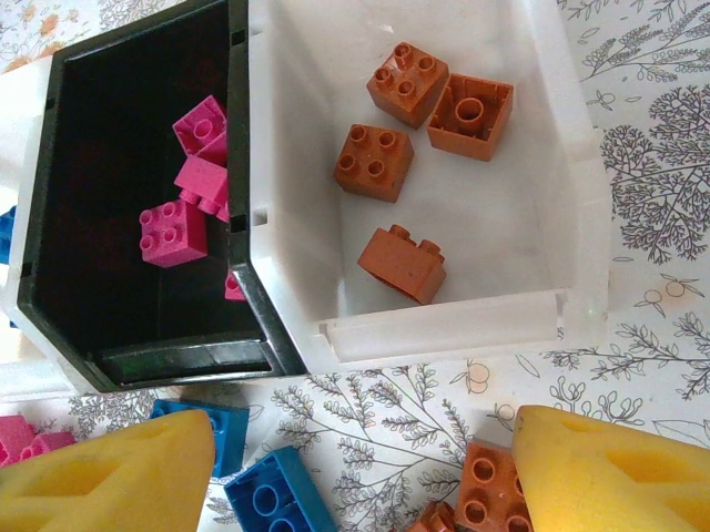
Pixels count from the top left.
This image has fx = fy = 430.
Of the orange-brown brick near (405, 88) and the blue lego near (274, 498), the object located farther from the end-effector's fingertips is the orange-brown brick.
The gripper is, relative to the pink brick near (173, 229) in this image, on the right.
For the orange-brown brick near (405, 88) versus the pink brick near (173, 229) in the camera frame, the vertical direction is up.
